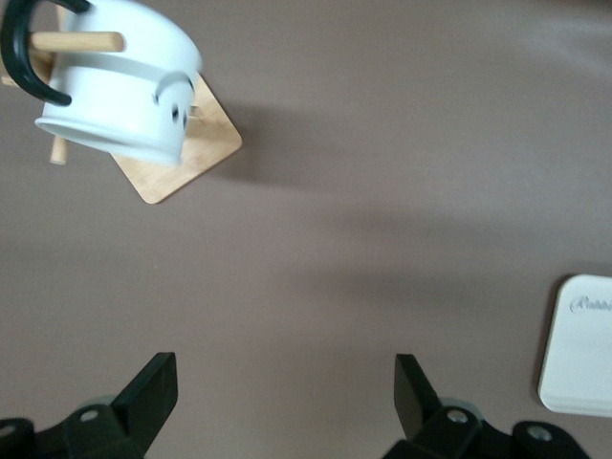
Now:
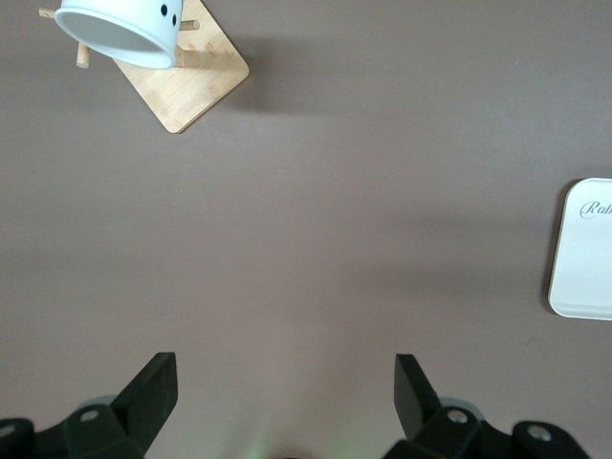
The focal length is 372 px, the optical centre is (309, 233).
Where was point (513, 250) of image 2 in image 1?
[507, 340]
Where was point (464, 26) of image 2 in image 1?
[467, 116]
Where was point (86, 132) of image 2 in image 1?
[46, 195]
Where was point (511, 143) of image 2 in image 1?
[508, 234]
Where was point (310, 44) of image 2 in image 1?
[309, 120]
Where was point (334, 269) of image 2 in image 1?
[322, 356]
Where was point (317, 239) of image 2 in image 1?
[307, 325]
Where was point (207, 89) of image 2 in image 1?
[193, 159]
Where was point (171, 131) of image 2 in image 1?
[149, 201]
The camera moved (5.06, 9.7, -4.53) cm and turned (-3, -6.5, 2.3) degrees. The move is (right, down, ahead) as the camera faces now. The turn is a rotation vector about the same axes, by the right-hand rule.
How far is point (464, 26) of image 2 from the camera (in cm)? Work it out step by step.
In image 1: (467, 116)
Lens distortion: small
With the camera's turn undone = (467, 116) rotated by (3, 6.5, -2.3) degrees = (518, 79)
Parallax in x = 518 - 464 = 54 px
Pixels from centre = 518 - 309 = 209 px
Depth = (focal length × move right - pixels from centre × move ahead) / parallax = (372 × 5.06 - 209 × (-4.53)) / 54 = (1882.32 - (-946.77)) / 54 = 2829.09 / 54 = 52.4 cm
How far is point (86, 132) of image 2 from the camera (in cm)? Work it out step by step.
In image 1: (46, 195)
Lens distortion: small
With the camera's turn undone = (46, 195) rotated by (3, 6.5, -2.3) degrees = (102, 188)
Parallax in y = 188 - 132 = 56 px
Pixels from centre = 188 - 233 = -45 px
Depth = (focal length × move down - pixels from centre × move ahead) / parallax = (372 × 9.7 - (-45) × (-4.53)) / 56 = (3608.4 - 203.85) / 56 = 3404.55 / 56 = 60.8 cm
